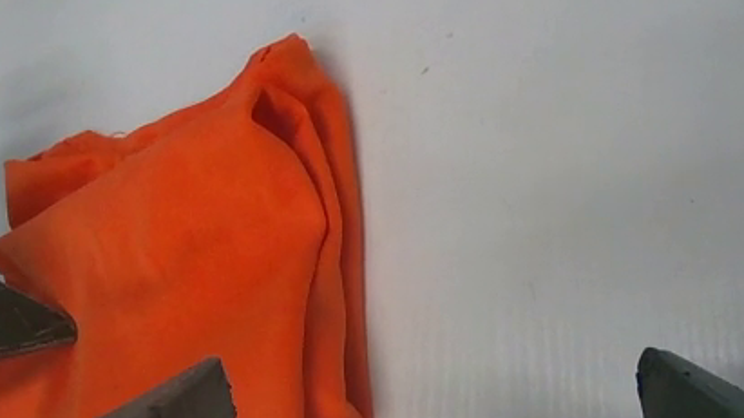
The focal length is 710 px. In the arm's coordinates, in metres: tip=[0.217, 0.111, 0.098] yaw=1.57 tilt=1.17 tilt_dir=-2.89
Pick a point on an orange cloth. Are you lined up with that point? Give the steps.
Orange cloth: pixel (192, 237)
Where the gripper would land if lowered vertically: (578, 391)
Error right in the picture ~ -0.158 m
Error up in the picture ~ 0.068 m
Picture right, in the arm's axes = (cos(yaw), sin(yaw)) = (cos(1.57), sin(1.57)) = (0.001, 1.000)
Picture up, in the arm's axes = (-sin(yaw), cos(yaw)) = (-1.000, 0.001)
Move = error right * picture right + error up * picture up = -0.158 * (0.001, 1.000) + 0.068 * (-1.000, 0.001) = (-0.068, -0.158) m
Target = tip + move = (0.217, 0.111) + (-0.068, -0.158) = (0.149, -0.047) m
Length of the move = sqrt((-0.068)**2 + (-0.158)**2) = 0.172 m
Lined up (within 0.02 m)? 0.172 >= 0.02, so no
